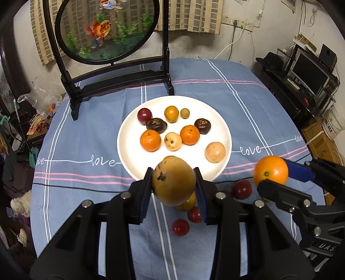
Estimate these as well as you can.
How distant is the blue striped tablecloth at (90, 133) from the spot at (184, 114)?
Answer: approx. 0.260 meters
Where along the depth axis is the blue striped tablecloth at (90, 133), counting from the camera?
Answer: approx. 0.313 meters
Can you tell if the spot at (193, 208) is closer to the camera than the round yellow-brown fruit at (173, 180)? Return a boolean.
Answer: false
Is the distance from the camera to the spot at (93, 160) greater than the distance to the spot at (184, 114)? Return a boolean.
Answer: false
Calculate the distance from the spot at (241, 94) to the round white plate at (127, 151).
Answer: approx. 0.403 meters
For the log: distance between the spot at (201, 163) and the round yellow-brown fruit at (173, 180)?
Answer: approx. 0.191 meters
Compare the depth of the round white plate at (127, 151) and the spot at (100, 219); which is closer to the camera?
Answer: the spot at (100, 219)
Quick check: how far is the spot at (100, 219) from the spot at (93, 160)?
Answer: approx. 0.247 meters
